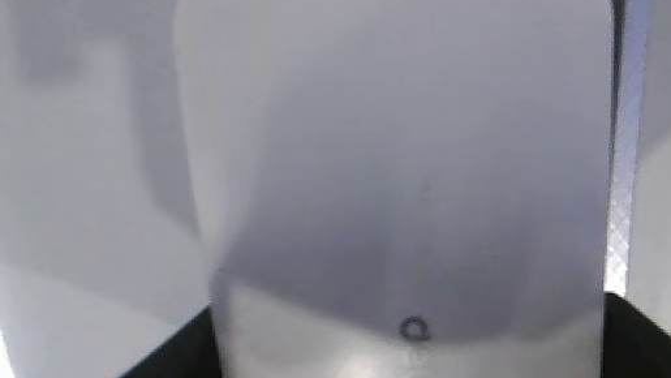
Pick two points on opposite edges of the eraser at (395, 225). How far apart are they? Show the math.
Real size ≈ 5.9 cm
Endpoints: (199, 225), (605, 225)
Apparent size = 605 - 199 = 406 px
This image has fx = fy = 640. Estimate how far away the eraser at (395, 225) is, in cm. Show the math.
Depth = focal length · real size / apparent size = 640 · 5.9 / 406 = 9.3 cm
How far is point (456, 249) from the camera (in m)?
0.09
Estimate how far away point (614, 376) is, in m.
0.10
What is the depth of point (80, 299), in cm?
14.1
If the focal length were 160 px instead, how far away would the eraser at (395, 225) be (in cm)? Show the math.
Depth = focal length · real size / apparent size = 160 · 5.9 / 406 = 2.3 cm
